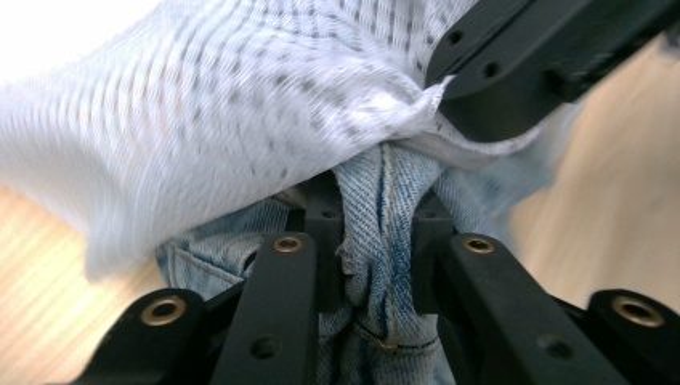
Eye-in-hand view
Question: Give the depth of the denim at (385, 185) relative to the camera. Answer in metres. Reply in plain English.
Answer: The depth is 0.083m.

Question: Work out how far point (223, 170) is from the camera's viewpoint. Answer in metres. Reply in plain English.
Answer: Roughly 0.109m.

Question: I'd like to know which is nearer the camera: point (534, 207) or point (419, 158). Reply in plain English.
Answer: I'd say point (419, 158).

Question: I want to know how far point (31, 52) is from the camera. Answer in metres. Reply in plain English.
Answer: It's about 0.249m away.

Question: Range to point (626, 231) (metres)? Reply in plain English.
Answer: Approximately 0.224m.

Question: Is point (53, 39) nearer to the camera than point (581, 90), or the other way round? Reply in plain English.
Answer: Point (581, 90) is nearer the lens.

